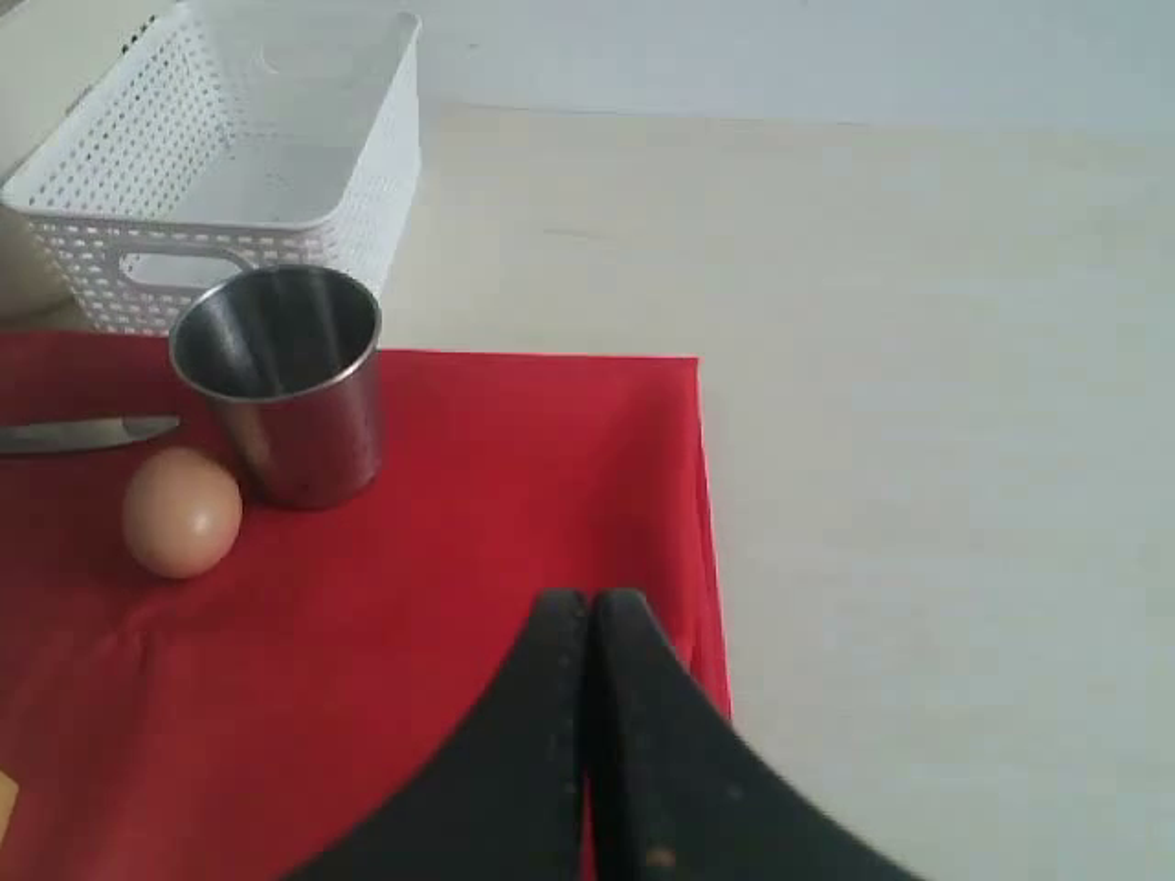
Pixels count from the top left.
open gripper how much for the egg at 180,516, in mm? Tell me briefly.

Looks like 45 millimeters.

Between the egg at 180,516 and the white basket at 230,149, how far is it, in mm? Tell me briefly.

About 316 millimeters.

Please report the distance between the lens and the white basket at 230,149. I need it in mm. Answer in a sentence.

That's 571 millimeters.

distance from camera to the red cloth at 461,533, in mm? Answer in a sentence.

It's 374 millimeters away.

